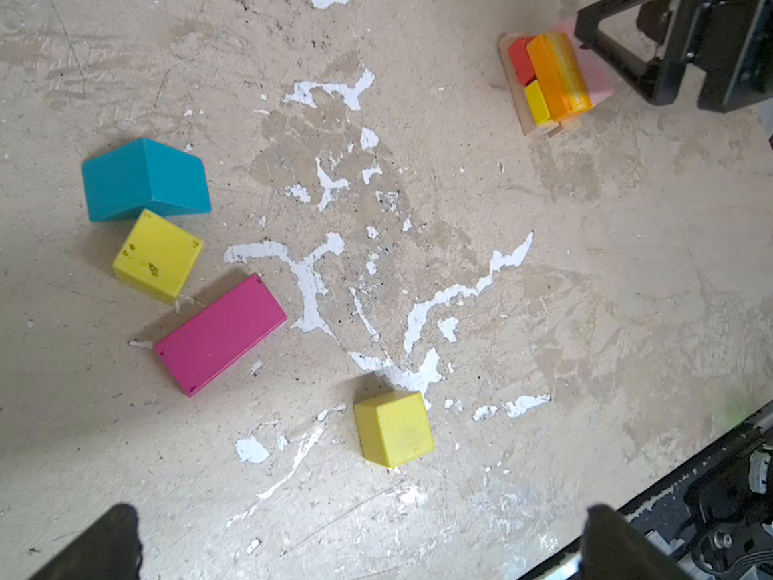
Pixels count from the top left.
To get the magenta slab located at column 221, row 333 sliding toward the red block located at column 520, row 59, which side of it do I hit, left or right, camera view?
Answer: Left.
If this photo were converted to a disparity image with closer points shown lighter, which would be lighter, the yellow-green cube located at column 158, row 256 or the red block located at column 520, row 59?
Answer: The yellow-green cube.
Setting something down next to the magenta slab located at column 221, row 333 but not between the red block located at column 520, row 59 and the magenta slab located at column 221, row 333, which side of the magenta slab located at column 221, row 333 should it go, right or left?
Answer: Left.
To pan the camera from the yellow-green cube located at column 158, row 256 toward the started tower located at column 554, row 91, which way should it not turn, left or right?
Answer: Left.
To move the started tower located at column 554, row 91 off the picture by the shortest route, should it be slid right or left?
Answer: Right.
A card covers exactly one half of the image, right or left. Which half must it be if the yellow-green cube located at column 158, row 256 is showing?
Answer: Right.
